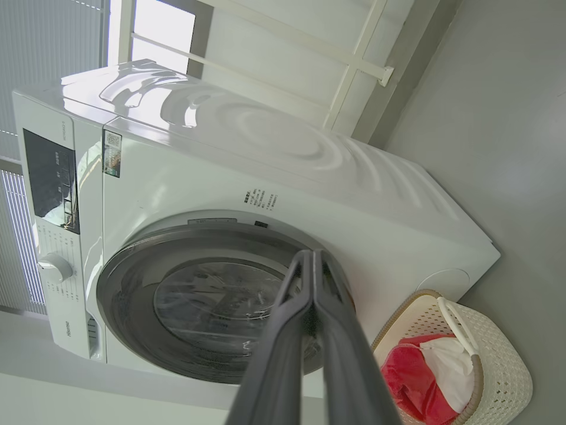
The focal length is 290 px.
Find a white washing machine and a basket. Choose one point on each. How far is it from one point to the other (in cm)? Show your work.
White washing machine: pixel (189, 185), depth ~ 41.8 cm
Basket: pixel (428, 316), depth ~ 54.7 cm
Difference in the image plane ~ 47.2 cm
Depth difference = 54.7 - 41.8 = 12.9 cm
Distance = sqrt(difference in the image plane**2 + depth difference**2) = sqrt(47.2**2 + 12.9**2) = 48.9 cm
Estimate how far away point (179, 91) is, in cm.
58.4
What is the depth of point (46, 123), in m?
0.38
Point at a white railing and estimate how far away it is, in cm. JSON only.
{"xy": [352, 58], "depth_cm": 105.6}
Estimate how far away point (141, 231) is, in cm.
45.8
